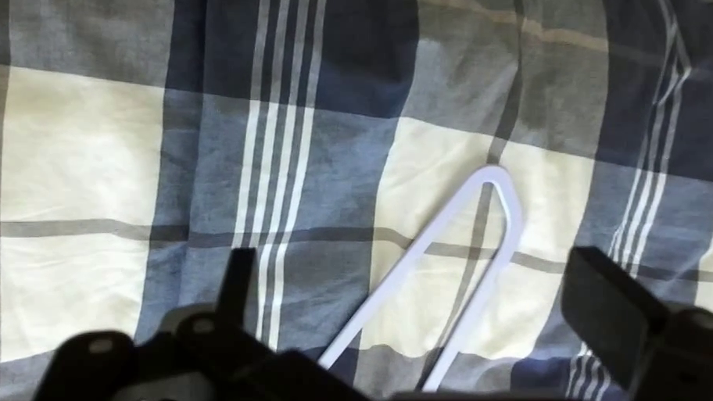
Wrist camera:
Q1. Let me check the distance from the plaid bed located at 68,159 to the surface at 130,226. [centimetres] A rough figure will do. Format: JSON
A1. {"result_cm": 5}

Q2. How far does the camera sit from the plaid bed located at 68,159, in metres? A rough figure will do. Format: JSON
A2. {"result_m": 0.27}

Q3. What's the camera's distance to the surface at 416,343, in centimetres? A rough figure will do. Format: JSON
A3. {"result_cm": 41}

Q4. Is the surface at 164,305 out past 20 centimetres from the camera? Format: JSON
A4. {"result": true}

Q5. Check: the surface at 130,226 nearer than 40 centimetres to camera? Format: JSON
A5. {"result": true}

